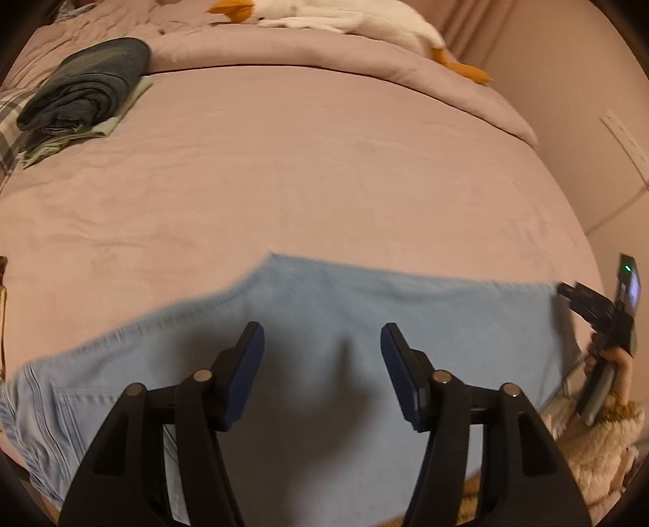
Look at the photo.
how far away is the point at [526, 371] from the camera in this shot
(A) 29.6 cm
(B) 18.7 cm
(B)
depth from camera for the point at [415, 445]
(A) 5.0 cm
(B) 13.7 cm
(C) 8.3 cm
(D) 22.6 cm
(B)
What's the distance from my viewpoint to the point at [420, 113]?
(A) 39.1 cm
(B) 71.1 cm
(A)
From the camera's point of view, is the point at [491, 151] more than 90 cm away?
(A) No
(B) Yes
(A)
